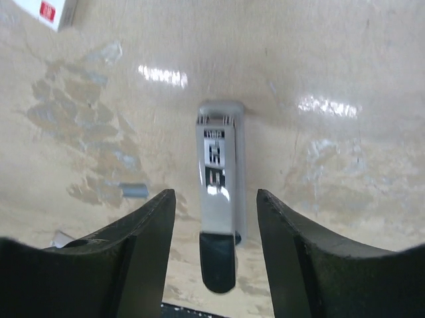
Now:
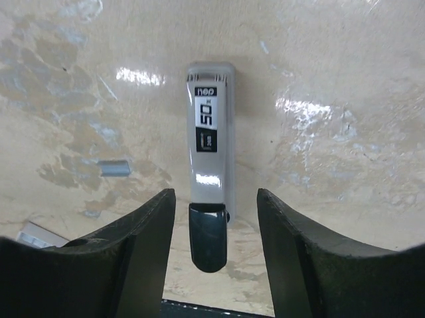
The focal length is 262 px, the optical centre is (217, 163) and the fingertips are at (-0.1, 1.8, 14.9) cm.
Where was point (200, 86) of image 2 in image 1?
[208, 129]
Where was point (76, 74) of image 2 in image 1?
[99, 109]
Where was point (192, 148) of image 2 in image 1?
[202, 183]
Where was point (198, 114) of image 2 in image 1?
[207, 153]
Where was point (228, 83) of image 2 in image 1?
[236, 123]
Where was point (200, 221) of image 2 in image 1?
[210, 247]
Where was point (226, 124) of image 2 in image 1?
[234, 160]
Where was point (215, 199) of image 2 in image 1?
[223, 229]
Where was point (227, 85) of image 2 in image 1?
[235, 126]
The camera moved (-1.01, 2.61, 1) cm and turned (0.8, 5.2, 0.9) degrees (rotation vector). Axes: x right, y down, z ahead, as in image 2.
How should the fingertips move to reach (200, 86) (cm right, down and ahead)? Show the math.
Match in image 1: (208, 129)
Lens distortion: small
Without the rotation = (208, 129) rotated by (-0.8, -5.2, -0.9) degrees = (184, 133)
Disparity in y = 133 - 86 = 47 px
Pixels from centre = 133 - 163 = -30 px
Depth = (focal length * move down - pixels from centre * move ahead) / disparity = (262 * 2.61 - (-30) * 1) / 47 = (683.82 - (-30)) / 47 = 713.82 / 47 = 15.2 cm
Right of the camera = (x - centre x) * depth / focal length = (200 - 217) * 15.2 / 262 = -1.0 cm
Down from the camera = (y - centre y) * depth / focal length = (86 - 163) * 15.2 / 262 = -4.5 cm
From the fingertips = (right, down, depth) - fingertips = (-1.0, -4.5, 15.2) - (-0.1, 1.8, 14.9) = (-0.9, -6.3, 0.3) cm
Is that point where the fingertips would close? no
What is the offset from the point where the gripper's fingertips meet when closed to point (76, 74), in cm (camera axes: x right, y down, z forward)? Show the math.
Match in image 1: (99, 109)
Lens distortion: small
Without the rotation = (99, 109) rotated by (-0.8, -5.2, -0.9) degrees = (69, 112)
Disparity in y = 112 - 74 = 38 px
Pixels from centre = 112 - 163 = -51 px
Depth = (focal length * move down - pixels from centre * move ahead) / disparity = (262 * 2.61 - (-51) * 1) / 38 = (683.82 - (-51)) / 38 = 734.82 / 38 = 19.3 cm
Right of the camera ≈ -10.6 cm
Down from the camera ≈ -6.6 cm
From the fingertips = (right, down, depth) - fingertips = (-10.6, -6.6, 19.3) - (-0.1, 1.8, 14.9) = (-10.5, -8.4, 4.4) cm
Is that point where the fingertips would close? no
